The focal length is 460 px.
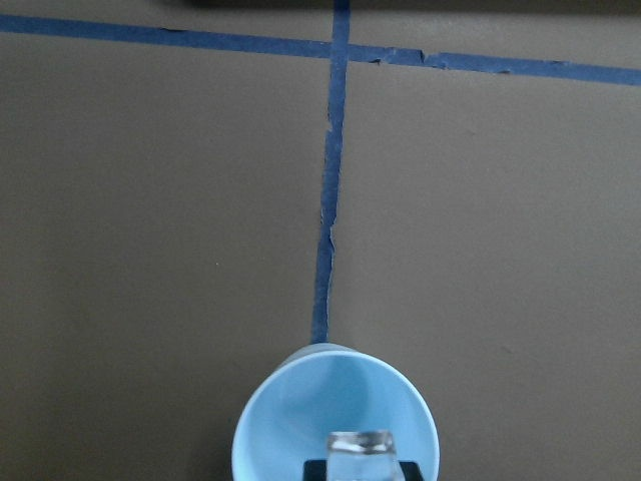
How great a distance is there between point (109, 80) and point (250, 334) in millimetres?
163

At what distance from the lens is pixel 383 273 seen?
260mm

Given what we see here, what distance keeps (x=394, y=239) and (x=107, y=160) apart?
0.17 m

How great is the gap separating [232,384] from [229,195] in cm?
10.4

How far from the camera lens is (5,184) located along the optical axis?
10.02 inches

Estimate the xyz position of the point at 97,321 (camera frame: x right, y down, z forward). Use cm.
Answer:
(-12.2, 4.5, 25.2)

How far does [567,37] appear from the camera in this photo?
0.27 m

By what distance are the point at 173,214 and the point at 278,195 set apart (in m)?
0.06

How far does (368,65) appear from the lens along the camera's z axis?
267 mm

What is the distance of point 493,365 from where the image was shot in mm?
259

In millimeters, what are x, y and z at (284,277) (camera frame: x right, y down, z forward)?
(-21, 21, 258)

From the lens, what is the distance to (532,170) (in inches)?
10.52

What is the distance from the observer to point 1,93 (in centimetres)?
25.7

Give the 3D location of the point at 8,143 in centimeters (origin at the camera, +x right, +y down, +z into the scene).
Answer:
(-17.4, -5.3, 25.6)

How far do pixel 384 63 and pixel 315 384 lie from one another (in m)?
0.18

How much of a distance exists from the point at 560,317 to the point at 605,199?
7.3cm

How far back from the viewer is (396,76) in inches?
10.52

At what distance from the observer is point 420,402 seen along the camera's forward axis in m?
0.18
